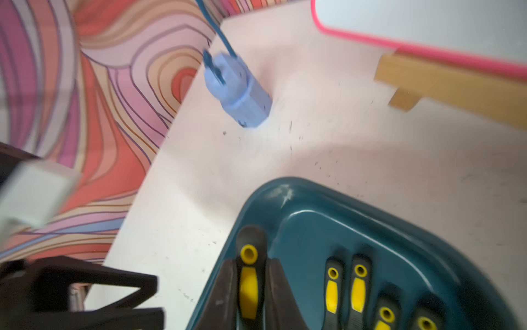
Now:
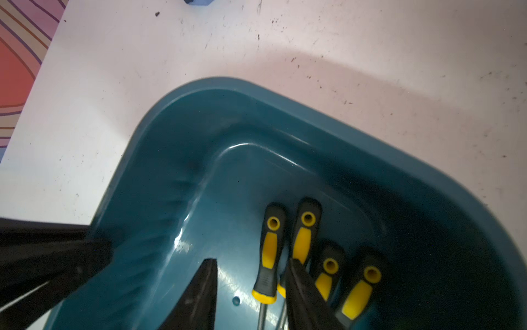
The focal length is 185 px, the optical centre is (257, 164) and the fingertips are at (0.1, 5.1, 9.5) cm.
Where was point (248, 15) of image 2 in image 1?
[283, 133]
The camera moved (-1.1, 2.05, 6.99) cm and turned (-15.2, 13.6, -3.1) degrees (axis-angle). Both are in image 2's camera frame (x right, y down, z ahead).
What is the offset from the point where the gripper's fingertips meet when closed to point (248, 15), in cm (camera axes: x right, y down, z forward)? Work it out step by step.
In image 1: (283, 133)
Lens distortion: small, but non-square pixels can throw off triangulation
Estimated depth ≈ 16.7 cm
Right of the camera ≈ -0.8 cm
Down from the camera ≈ -12.6 cm
Offset = (right, down, depth) − fingertips = (-0.8, -12.6, 16.7) − (0.1, 5.1, 9.5) = (-0.9, -17.7, 7.2) cm
Is that point where the fingertips would close? no
